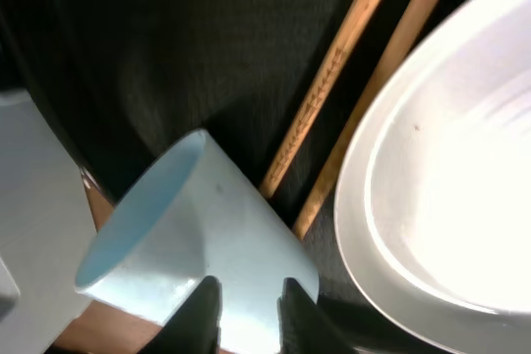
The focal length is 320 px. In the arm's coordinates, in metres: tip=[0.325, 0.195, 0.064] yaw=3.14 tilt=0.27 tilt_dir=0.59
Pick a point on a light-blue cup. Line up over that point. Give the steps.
Light-blue cup: pixel (193, 227)
Going straight down, the gripper lands at: (263, 237)
Gap right in the image ≈ -0.019 m
Gap up in the image ≈ 0.015 m
Image right, in the arm's axes = (cos(yaw), sin(yaw)) = (cos(3.14), sin(3.14)) = (-1.000, 0.002)
Image up, in the arm's axes = (-sin(yaw), cos(yaw)) = (-0.002, -1.000)
Move = gap right × image right + gap up × image up = -0.019 × (-1.000, 0.002) + 0.015 × (-0.002, -1.000) = (0.019, -0.015) m
Goal = tip + move = (0.325, 0.195) + (0.019, -0.015) = (0.344, 0.180) m
Distance to move = √(0.019² + (-0.015)²) = 0.024 m
Lined up already (within 0.02 m)? 0.024 ≥ 0.02, so no
